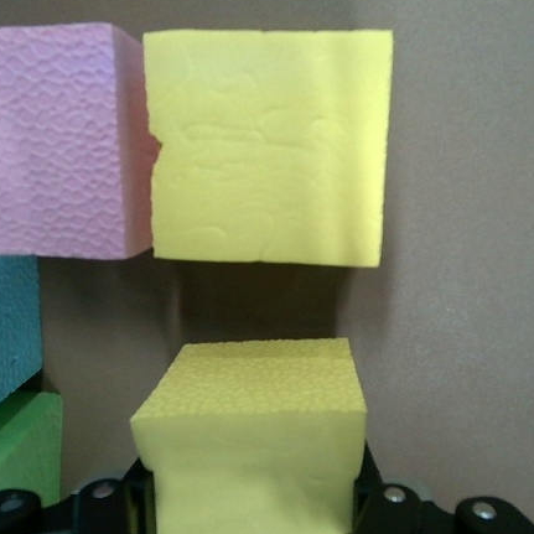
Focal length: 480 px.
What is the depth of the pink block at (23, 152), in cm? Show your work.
Physical size ≈ 5.8 cm
Edges: (21, 255), (26, 27)
Size in pixels = √((26 - 21)² + (255 - 27)²) = 228 px
Depth = focal length · physical size / size in pixels = 480 · 5.8 / 228 = 12.2 cm
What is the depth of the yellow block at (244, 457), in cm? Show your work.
Physical size ≈ 5.6 cm
Edges: (140, 457), (362, 457)
Size in pixels = 362 - 140 = 222 px
Depth = focal length · physical size / size in pixels = 480 · 5.6 / 222 = 12.1 cm
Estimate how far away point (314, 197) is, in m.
0.124
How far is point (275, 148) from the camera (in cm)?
12.3
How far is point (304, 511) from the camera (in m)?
0.122
